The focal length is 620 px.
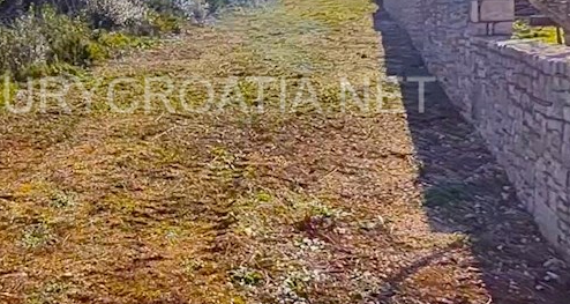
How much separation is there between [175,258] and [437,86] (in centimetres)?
635

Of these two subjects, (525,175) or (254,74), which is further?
(254,74)

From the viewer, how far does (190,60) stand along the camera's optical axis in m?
11.7

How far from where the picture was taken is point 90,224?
14.4ft

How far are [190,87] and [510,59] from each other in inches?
199

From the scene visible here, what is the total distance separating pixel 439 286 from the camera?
3794 mm

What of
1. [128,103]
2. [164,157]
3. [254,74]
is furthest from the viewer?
[254,74]

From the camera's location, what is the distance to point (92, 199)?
16.0 ft

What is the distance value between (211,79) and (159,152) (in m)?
3.97

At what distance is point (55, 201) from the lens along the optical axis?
15.6 ft

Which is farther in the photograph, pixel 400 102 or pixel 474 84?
pixel 400 102

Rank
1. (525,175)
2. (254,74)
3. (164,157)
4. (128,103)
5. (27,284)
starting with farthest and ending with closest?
(254,74) → (128,103) → (164,157) → (525,175) → (27,284)

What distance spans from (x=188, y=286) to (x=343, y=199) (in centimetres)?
180

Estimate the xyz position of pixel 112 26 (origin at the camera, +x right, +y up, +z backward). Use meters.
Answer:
(-4.13, 3.00, -14.13)

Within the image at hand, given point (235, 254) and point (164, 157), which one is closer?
point (235, 254)

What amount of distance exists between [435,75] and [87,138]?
18.5 feet

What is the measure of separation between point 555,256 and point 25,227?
11.4 feet

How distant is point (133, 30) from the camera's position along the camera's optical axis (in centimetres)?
1449

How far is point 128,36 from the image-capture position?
1390cm

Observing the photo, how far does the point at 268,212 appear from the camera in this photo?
4.75m

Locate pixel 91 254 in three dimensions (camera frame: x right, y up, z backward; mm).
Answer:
(-1266, -670, -3942)

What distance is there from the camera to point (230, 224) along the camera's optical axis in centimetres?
449

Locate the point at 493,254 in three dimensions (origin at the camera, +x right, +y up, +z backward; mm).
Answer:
(1247, -618, -4235)
